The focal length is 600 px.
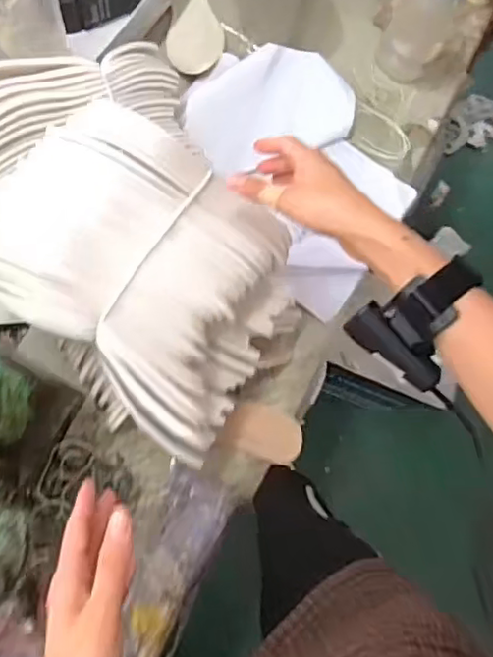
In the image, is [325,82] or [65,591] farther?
[325,82]

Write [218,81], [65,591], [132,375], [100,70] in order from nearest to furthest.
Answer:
[65,591]
[132,375]
[100,70]
[218,81]

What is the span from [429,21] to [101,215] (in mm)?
471

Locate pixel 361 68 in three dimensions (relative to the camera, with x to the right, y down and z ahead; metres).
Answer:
(0.159, -0.358, 0.788)

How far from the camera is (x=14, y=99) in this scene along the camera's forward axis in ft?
1.78

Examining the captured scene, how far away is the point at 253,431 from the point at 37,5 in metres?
0.50

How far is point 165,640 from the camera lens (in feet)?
2.12

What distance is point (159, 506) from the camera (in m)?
0.65

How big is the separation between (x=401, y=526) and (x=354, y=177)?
2.658 feet

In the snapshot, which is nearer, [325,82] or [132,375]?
[132,375]

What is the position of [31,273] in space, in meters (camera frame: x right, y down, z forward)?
(-0.184, -0.048, 0.491)

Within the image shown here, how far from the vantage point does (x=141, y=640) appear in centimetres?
63.9

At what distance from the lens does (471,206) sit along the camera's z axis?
1578 mm

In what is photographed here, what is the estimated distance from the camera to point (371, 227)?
42.6 centimetres

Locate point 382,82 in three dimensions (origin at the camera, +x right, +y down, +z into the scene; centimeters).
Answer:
(18.4, -33.7, 78.7)

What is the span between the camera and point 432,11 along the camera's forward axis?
0.66m

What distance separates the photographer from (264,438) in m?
0.69

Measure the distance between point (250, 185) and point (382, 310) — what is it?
0.14 m

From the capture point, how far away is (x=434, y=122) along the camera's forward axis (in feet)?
2.60

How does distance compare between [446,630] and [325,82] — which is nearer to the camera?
[446,630]

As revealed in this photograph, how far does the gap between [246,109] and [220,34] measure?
0.14m

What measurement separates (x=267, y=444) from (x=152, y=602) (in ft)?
0.61

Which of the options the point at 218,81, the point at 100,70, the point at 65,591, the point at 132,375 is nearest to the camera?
the point at 65,591
